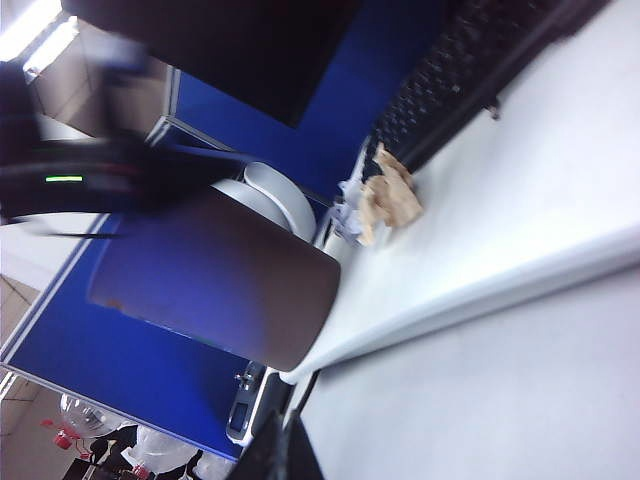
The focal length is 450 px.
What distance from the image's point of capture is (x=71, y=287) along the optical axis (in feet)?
2.748

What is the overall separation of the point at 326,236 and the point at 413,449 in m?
0.449

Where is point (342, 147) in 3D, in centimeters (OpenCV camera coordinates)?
(3.3, -18.0, 89.8)

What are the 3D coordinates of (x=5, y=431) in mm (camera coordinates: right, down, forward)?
(-3376, 2035, 4769)

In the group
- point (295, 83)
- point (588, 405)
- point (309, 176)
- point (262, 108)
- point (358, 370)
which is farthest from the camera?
point (309, 176)

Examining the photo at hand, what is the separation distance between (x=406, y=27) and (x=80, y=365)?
76.4 cm

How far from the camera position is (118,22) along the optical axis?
600 mm

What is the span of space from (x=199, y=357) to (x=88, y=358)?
0.622 ft

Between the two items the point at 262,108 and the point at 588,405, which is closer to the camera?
the point at 588,405

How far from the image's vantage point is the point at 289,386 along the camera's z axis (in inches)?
28.55

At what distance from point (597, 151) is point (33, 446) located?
6.041 metres

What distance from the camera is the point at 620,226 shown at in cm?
20.1

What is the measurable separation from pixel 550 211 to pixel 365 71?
1.767 feet

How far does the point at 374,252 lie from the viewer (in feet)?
1.640

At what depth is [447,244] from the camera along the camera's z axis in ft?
1.146

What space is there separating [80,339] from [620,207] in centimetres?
85.4

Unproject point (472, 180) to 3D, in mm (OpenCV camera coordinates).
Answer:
(115, -46, 359)

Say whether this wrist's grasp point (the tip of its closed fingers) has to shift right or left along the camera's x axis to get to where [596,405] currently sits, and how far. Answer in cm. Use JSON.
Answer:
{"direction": "right", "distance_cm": 14.7}

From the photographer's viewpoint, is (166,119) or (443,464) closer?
(443,464)

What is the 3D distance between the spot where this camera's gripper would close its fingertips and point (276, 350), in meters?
0.463

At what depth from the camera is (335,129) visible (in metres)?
0.861

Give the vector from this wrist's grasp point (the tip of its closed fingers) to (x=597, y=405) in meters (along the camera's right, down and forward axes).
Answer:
(0.147, 0.048, 0.136)

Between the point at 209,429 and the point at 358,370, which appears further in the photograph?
the point at 209,429

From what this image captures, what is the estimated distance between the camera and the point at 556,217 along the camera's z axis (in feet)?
0.802

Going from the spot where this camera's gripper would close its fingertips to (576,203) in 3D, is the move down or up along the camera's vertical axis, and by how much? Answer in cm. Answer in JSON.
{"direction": "up", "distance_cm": 5.5}

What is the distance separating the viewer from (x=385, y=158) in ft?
1.500

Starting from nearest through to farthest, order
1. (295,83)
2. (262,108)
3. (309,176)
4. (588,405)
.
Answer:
(588,405)
(295,83)
(262,108)
(309,176)
